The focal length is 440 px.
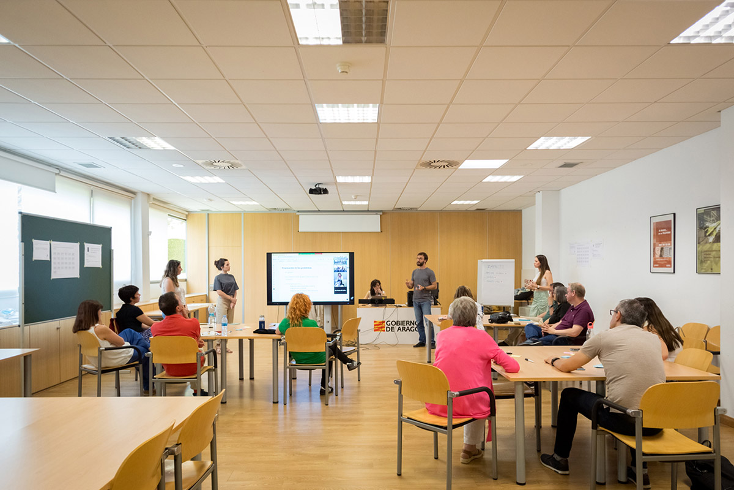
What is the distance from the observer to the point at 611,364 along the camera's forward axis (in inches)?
110

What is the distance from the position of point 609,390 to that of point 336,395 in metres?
3.14

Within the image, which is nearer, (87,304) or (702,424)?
(702,424)

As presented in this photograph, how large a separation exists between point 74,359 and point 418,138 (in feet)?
17.9

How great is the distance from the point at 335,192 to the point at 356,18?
6098mm

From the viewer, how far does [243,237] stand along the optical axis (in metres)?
11.5

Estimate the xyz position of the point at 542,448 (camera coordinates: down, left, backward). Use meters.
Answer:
(1.70, -1.47, -3.66)

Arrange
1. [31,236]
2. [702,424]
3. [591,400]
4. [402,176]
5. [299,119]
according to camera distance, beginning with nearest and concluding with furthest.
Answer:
[702,424] → [591,400] → [299,119] → [31,236] → [402,176]

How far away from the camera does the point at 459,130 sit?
470cm

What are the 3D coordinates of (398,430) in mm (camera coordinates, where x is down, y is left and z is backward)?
(1354, -231, -3211)

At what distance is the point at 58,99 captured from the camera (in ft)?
12.6

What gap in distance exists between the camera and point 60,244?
18.5 feet

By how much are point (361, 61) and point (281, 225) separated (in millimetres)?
8778

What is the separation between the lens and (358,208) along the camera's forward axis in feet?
36.3

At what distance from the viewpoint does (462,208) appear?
11086mm

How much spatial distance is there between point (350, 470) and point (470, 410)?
995 millimetres

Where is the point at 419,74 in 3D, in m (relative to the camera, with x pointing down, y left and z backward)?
(-1.30, -0.40, -3.36)

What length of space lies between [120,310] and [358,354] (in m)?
3.01

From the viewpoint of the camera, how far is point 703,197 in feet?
15.8

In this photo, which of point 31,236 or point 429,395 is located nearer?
point 429,395

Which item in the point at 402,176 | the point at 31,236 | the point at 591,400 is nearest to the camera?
the point at 591,400

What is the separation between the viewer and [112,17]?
2.60m
